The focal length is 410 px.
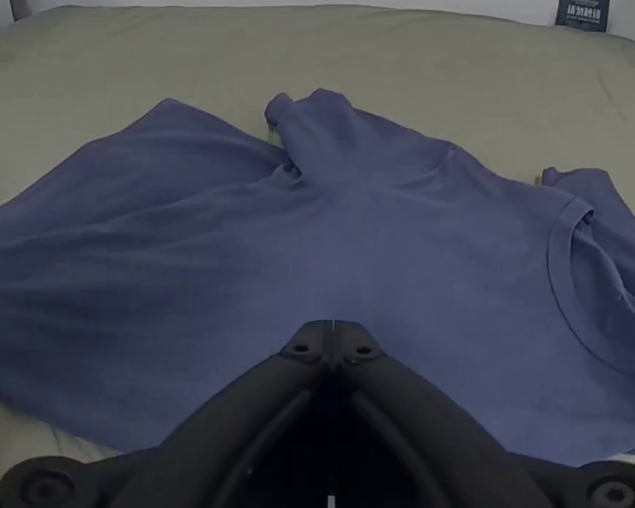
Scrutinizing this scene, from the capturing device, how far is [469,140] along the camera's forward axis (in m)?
0.436

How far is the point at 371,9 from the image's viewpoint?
0.892 m

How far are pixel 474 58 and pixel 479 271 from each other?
508 millimetres

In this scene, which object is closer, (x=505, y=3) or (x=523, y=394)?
(x=523, y=394)

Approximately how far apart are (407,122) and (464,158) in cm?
10.2

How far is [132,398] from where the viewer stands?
0.748 feet

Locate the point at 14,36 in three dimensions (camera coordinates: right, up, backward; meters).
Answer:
(-0.813, 0.503, -0.781)

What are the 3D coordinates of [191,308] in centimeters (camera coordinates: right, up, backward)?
(-8.5, -4.0, -27.6)

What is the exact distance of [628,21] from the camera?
869 mm

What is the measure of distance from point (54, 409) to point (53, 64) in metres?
0.689

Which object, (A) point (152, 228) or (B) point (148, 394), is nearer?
(B) point (148, 394)

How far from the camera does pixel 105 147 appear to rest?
16.46 inches

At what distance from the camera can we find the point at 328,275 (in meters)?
0.299

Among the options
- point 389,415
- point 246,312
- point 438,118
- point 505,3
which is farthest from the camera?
point 505,3

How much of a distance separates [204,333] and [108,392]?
7.4 centimetres

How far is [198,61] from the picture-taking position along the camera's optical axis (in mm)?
607

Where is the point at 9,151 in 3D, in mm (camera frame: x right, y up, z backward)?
(-392, 102, -418)

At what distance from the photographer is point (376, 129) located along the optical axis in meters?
0.430

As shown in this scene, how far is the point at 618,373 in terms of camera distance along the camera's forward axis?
0.226 metres

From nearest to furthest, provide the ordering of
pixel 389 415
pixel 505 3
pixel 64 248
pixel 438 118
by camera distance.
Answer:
pixel 389 415 < pixel 64 248 < pixel 438 118 < pixel 505 3

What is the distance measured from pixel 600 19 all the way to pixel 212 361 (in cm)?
133.3

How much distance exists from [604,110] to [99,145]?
692 mm

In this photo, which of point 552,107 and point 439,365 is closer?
point 439,365
